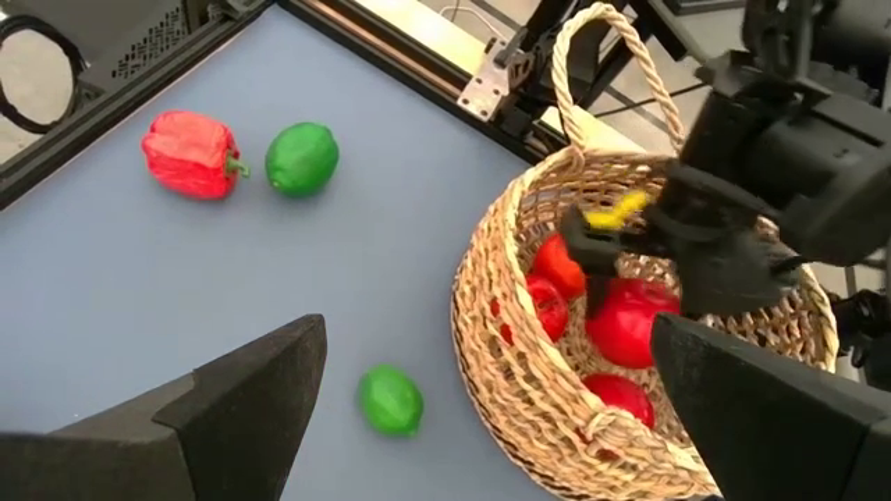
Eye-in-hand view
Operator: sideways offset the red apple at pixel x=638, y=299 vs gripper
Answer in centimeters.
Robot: right 15.1
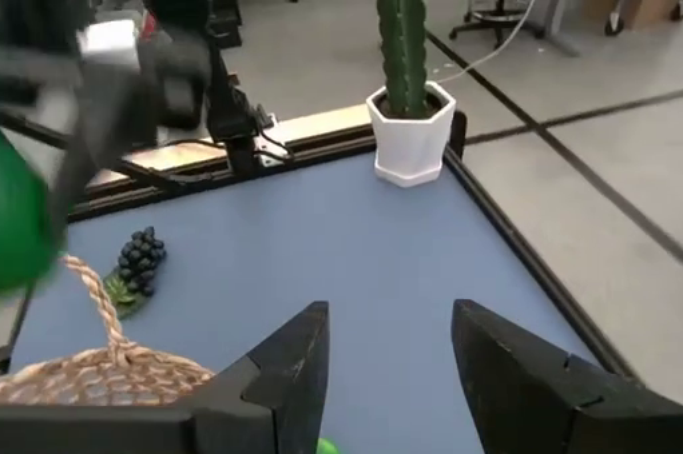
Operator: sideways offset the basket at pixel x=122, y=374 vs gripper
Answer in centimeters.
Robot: left 21.5
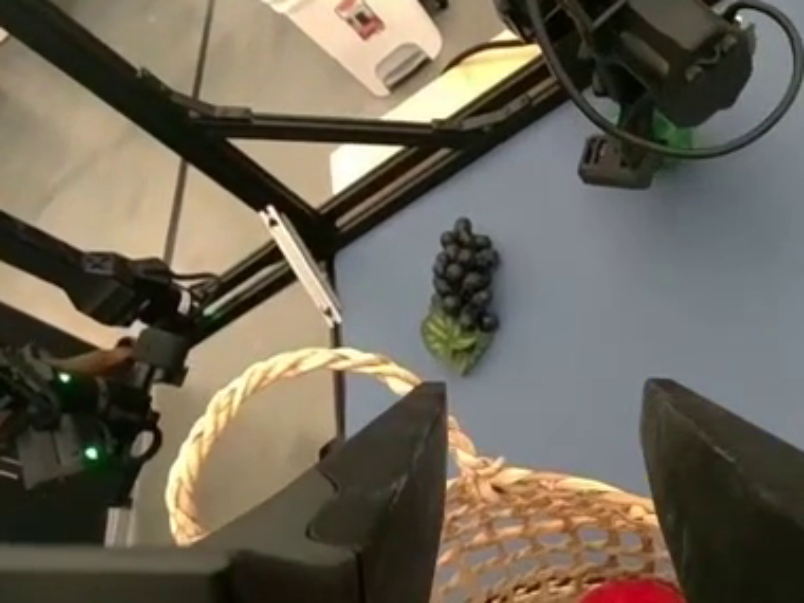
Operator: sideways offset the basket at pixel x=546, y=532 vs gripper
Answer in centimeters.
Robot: right 3.2
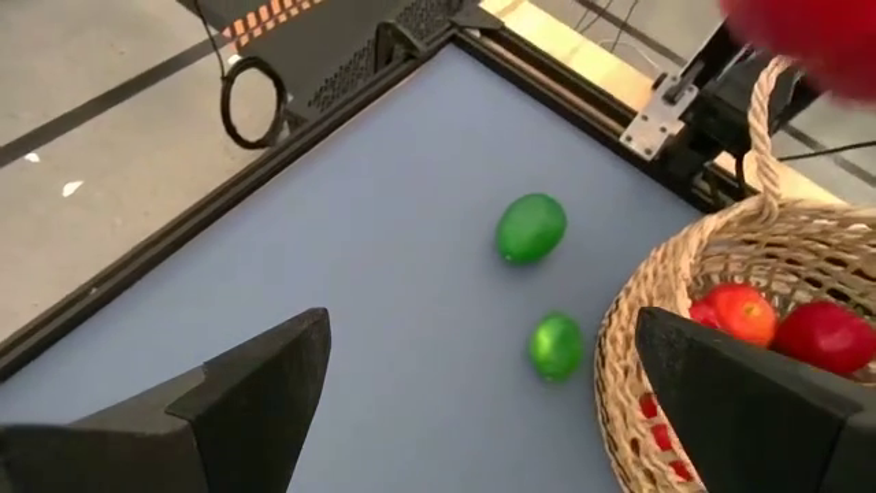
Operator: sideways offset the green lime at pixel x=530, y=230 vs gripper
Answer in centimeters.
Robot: right 8.1
